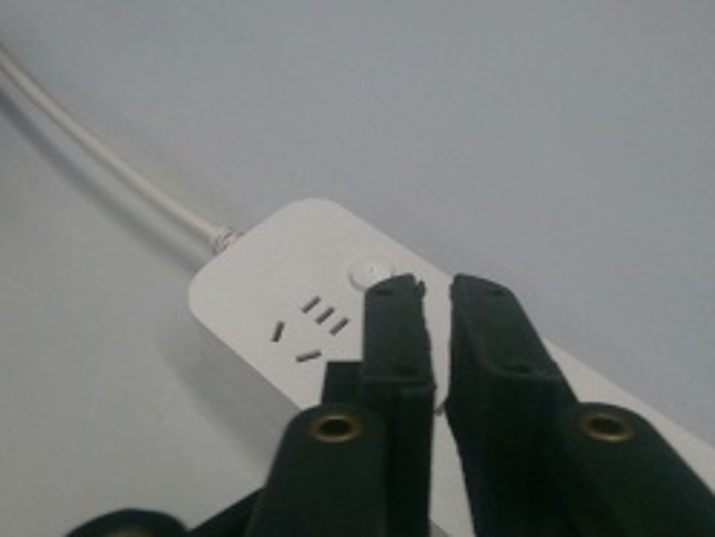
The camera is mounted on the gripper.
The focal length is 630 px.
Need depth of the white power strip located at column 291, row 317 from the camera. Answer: 0.200 m
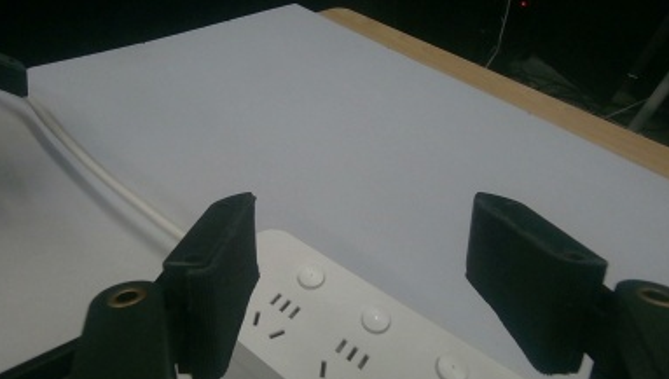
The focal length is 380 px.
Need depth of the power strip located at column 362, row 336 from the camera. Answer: 0.186 m
